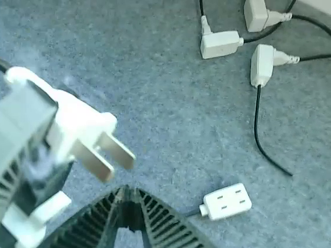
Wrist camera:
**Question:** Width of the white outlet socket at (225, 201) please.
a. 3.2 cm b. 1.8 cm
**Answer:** a

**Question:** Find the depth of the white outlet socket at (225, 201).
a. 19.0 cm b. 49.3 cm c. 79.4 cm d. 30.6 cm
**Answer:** d

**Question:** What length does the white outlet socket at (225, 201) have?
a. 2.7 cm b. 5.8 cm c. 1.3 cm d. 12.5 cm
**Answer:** b

